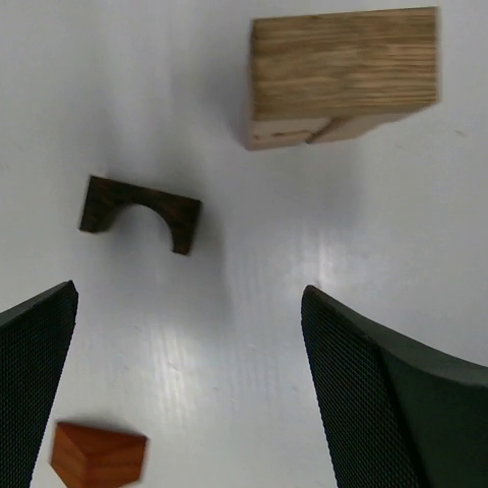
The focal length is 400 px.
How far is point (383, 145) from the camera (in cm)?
23.0
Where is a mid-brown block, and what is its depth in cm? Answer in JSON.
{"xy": [93, 458], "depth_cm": 22.0}
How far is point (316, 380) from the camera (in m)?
0.131
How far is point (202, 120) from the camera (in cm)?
22.9
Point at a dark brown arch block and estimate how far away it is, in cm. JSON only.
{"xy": [108, 195], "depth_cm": 20.4}
